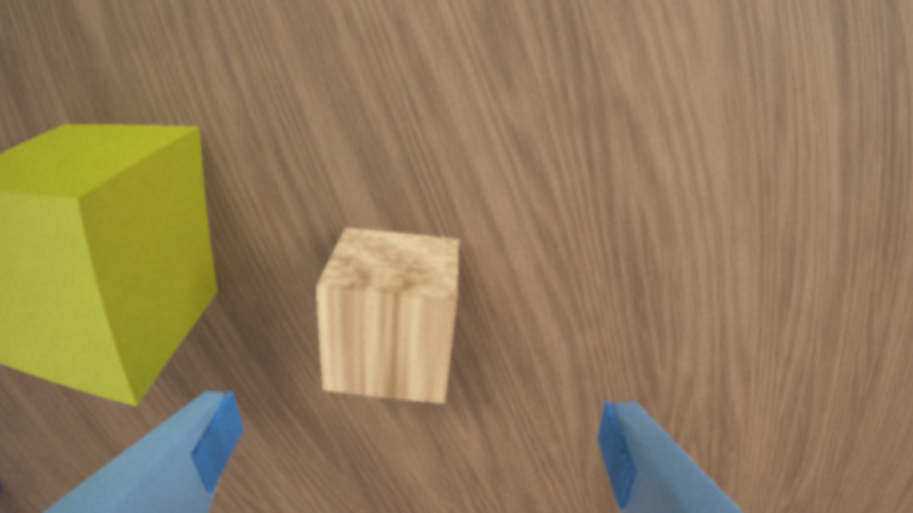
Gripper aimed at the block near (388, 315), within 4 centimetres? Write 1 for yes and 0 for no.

1

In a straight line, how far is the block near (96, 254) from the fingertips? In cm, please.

~7.0 centimetres

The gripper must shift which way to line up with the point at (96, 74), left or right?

left

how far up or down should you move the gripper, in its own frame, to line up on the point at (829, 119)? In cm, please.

6.2 centimetres up

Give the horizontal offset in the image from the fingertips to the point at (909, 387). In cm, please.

19.6 centimetres to the right

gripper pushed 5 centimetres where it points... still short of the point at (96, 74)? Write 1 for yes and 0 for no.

0

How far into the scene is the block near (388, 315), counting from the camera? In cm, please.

~9.4 centimetres

